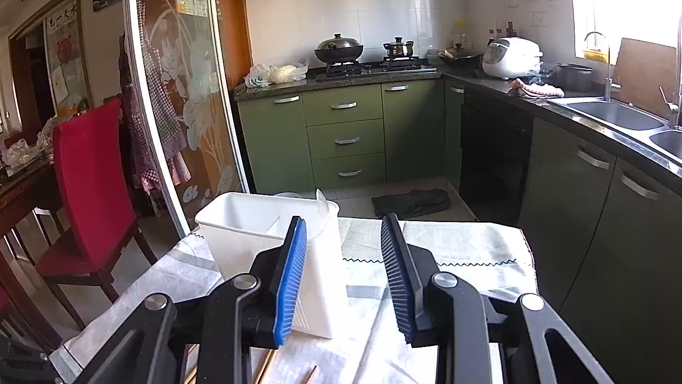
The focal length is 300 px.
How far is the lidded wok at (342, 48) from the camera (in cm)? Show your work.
Physical span ≈ 31.6 cm
Opposite edges: (314, 51), (363, 46)
Span in pixels = √((363 − 314)² + (51 − 46)²) = 49 px
Depth = focal length × physical span / span in pixels = 300 × 31.6 / 49 = 193.5 cm
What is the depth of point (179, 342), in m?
0.06
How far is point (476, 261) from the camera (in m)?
0.38
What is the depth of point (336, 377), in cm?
24.5
